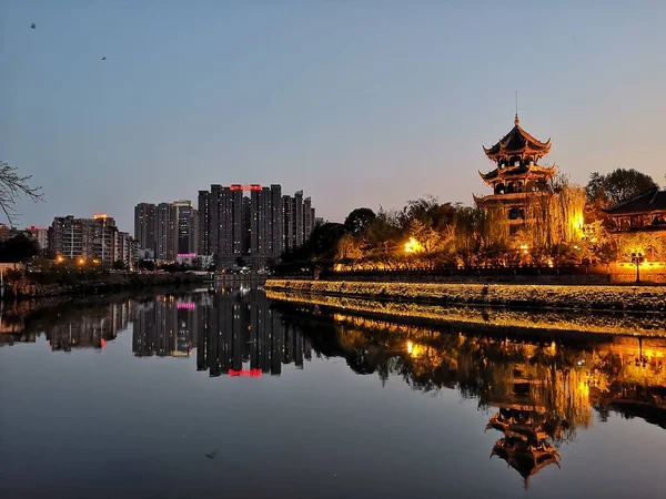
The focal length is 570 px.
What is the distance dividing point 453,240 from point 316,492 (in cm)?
4083

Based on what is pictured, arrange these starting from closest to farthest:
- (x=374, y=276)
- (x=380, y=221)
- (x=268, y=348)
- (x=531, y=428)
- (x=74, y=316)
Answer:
1. (x=531, y=428)
2. (x=268, y=348)
3. (x=74, y=316)
4. (x=374, y=276)
5. (x=380, y=221)

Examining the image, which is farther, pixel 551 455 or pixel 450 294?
pixel 450 294

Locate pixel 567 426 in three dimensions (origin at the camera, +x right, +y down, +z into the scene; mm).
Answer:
(3945, 2975, 9531)

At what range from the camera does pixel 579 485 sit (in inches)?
276

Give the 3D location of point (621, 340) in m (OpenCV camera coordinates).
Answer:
(9.82, 3.12, 19.34)

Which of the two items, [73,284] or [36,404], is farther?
[73,284]

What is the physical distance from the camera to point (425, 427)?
9.69 m

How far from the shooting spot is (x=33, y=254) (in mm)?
71875

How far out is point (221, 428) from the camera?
9.62 metres

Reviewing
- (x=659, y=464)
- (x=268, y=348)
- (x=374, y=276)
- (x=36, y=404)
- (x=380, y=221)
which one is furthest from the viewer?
(x=380, y=221)

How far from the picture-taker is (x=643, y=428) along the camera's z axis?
373 inches

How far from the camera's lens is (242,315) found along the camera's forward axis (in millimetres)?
36000

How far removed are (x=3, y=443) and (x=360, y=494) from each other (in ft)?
18.8

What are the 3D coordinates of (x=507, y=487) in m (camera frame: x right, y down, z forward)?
(2.13, 2.90, 6.91)

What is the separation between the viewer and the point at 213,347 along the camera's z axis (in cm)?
2080

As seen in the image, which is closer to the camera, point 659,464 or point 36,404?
point 659,464

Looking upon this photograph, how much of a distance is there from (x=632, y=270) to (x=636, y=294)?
313 centimetres

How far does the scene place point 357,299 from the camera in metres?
48.7

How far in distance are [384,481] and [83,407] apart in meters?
6.85

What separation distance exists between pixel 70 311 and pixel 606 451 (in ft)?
125

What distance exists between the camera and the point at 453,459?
799 centimetres

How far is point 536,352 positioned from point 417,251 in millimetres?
33616
